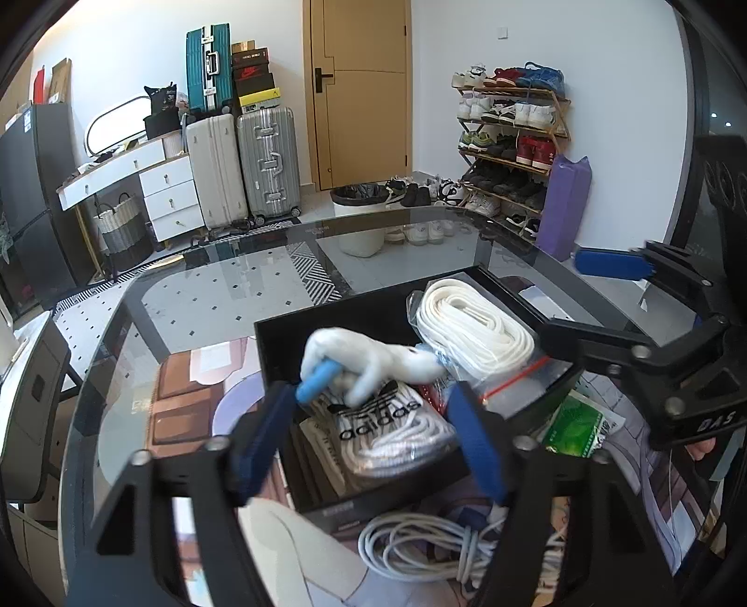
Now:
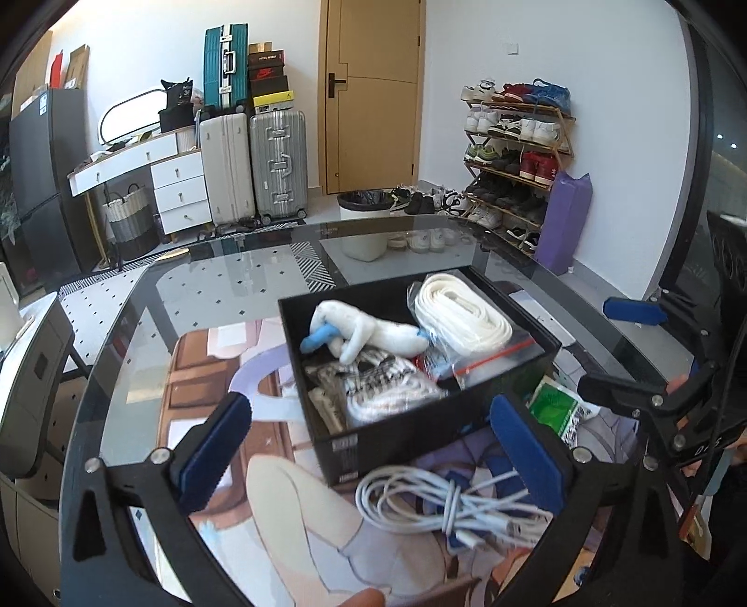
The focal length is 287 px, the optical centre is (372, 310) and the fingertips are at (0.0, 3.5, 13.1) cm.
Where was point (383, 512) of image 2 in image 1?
[389, 562]
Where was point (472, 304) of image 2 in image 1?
[485, 314]
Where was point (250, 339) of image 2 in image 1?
[235, 361]
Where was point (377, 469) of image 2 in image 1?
[381, 516]
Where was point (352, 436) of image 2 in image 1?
[347, 502]
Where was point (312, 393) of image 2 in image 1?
[303, 424]
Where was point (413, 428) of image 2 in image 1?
[422, 480]
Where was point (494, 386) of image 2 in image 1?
[518, 419]
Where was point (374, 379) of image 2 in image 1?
[373, 417]
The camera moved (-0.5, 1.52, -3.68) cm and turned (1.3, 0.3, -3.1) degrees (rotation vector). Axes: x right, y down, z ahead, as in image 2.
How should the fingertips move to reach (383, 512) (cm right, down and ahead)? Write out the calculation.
Match in image 1: (389, 562)
Lens distortion: too large to triangulate
Estimated depth ≈ 14.7 cm
Right of the camera ≈ 0.7 cm
Down from the camera ≈ 12.7 cm
From the fingertips = (right, down, depth) - fingertips = (0.7, 12.7, 14.7) - (0.0, 3.5, 13.1) = (0.7, 9.2, 1.6) cm
Would the fingertips close on that exact spot? no
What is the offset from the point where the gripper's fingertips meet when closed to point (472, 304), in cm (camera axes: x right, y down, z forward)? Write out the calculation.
Match in image 1: (485, 314)
Lens distortion: small
Corrected for the turn = (485, 314) rotated by (-1.3, -0.3, 3.1) degrees = (483, 327)
Disparity in y = 327 - 304 = 23 px
Pixels from centre = 327 - 310 = 17 px
Depth = (focal length * move down - pixels from centre * move ahead) / disparity = (287 * 1.52 - 17 * (-3.68)) / 23 = (436.24 - (-62.56)) / 23 = 498.8 / 23 = 21.7 cm
Right of the camera ≈ 7.9 cm
Down from the camera ≈ -0.5 cm
From the fingertips = (right, down, depth) - fingertips = (7.9, -0.5, 21.7) - (0.0, 3.5, 13.1) = (7.9, -4.0, 8.6) cm
Would the fingertips close on that exact spot? no
